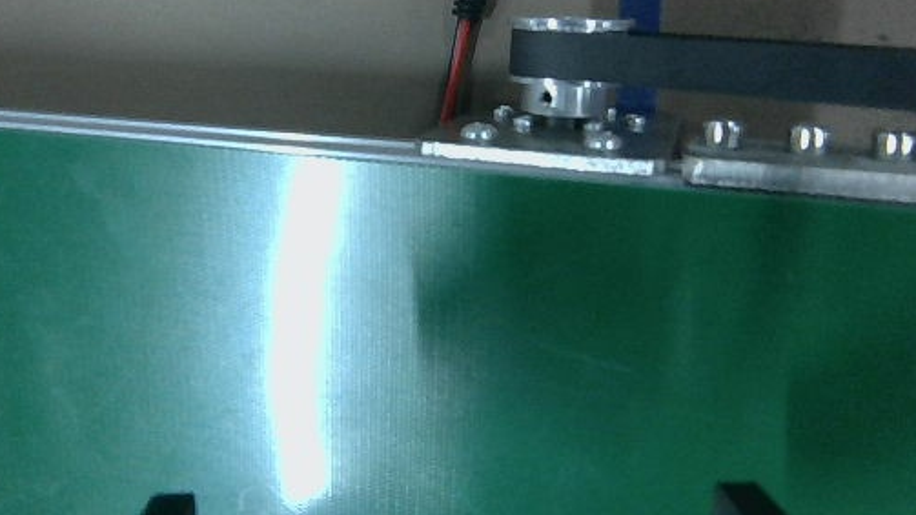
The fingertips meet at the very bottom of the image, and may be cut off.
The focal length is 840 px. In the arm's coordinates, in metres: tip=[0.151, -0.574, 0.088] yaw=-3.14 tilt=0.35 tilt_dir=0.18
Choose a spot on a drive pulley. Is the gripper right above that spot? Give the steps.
Drive pulley: at (565, 93)
Spot straight below the gripper: (476, 456)
Error right in the image ≈ 0.014 m
Error up in the image ≈ 0.076 m
Image right, in the arm's axes = (cos(yaw), sin(yaw)) = (cos(-3.14), sin(-3.14)) = (-1.000, -0.002)
Image up, in the arm's axes = (-sin(yaw), cos(yaw)) = (0.002, -1.000)
Move = error right · image right + error up · image up = 0.014 · (-1.000, -0.002) + 0.076 · (0.002, -1.000) = (-0.014, -0.076) m
Goal = tip + move = (0.151, -0.574) + (-0.014, -0.076) = (0.137, -0.650) m
Distance to move = √((-0.014)² + (-0.076)²) = 0.077 m
Lined up (within 0.02 m)? 0.077 ≥ 0.02, so no
